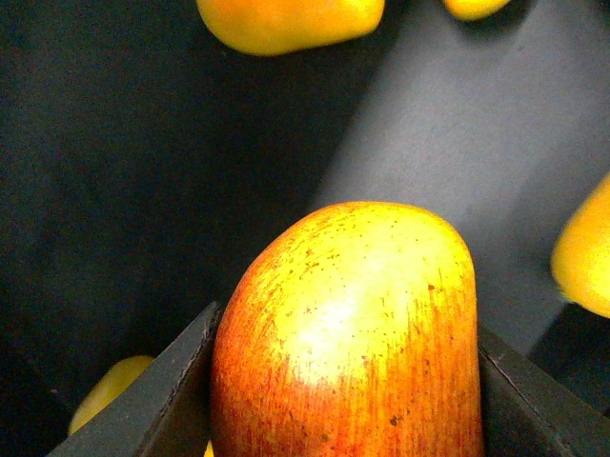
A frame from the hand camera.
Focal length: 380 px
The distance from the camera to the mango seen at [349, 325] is 7 cm.
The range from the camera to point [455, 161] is 22 cm.
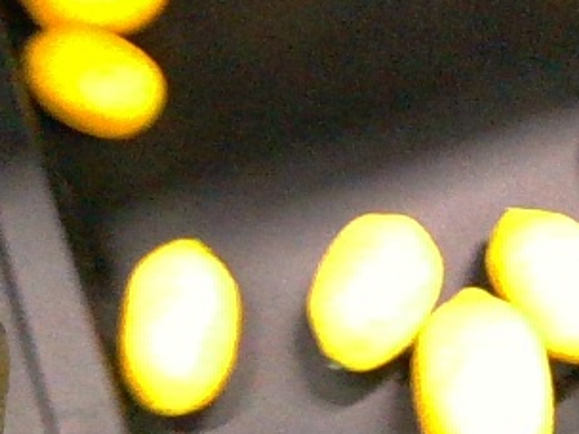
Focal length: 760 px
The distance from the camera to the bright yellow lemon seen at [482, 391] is 31 cm.
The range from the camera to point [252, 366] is 37 cm.
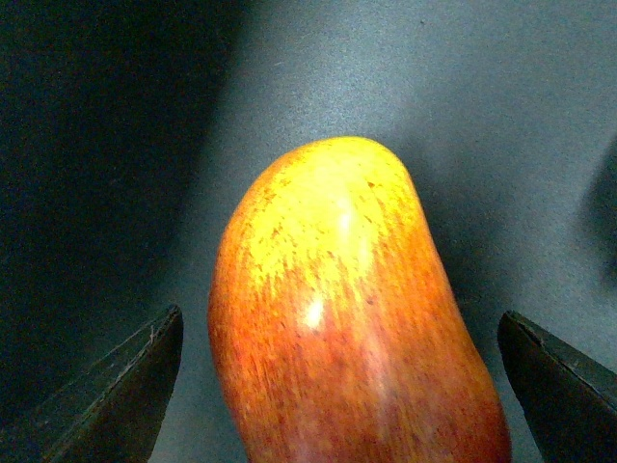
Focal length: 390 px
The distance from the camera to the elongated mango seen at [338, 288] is 7 cm.
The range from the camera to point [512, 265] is 11 cm.
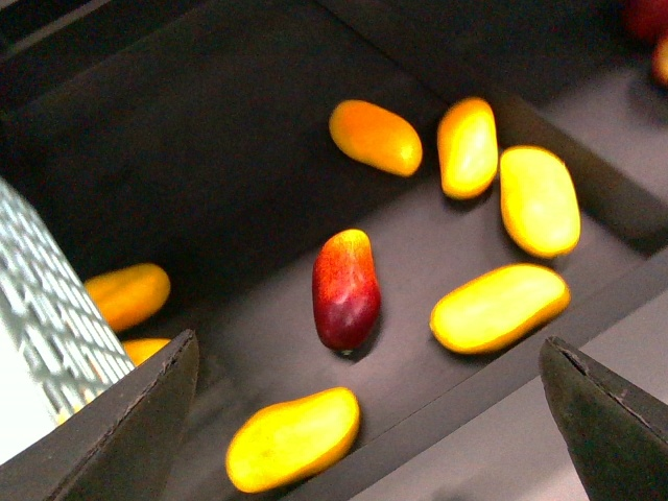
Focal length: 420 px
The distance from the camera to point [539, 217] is 36 cm.
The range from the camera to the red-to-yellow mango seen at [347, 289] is 36 cm.
